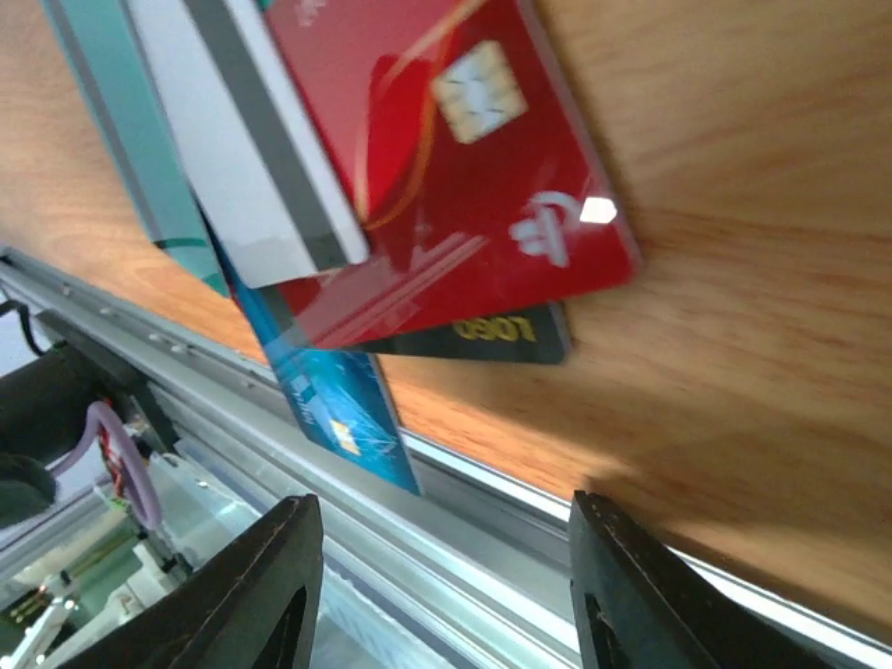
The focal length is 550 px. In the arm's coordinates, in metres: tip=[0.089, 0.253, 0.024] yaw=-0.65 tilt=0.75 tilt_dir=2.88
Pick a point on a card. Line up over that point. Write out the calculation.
Card: pixel (448, 119)
Where the gripper would land: (505, 461)
Gap right in the image ≈ -0.012 m
Gap up in the image ≈ 0.062 m
Image right, in the arm's axes = (cos(yaw), sin(yaw)) = (cos(-0.65), sin(-0.65)) = (0.796, -0.605)
Image up, in the arm's axes = (-sin(yaw), cos(yaw)) = (0.605, 0.796)
Move = gap right × image right + gap up × image up = -0.012 × (0.796, -0.605) + 0.062 × (0.605, 0.796) = (0.028, 0.057) m
Goal = tip + move = (0.089, 0.253) + (0.028, 0.057) = (0.117, 0.310) m
Distance to move = √(0.028² + 0.057²) = 0.064 m
Lined up before moving (within 0.02 m)? 0.064 ≥ 0.02, so no
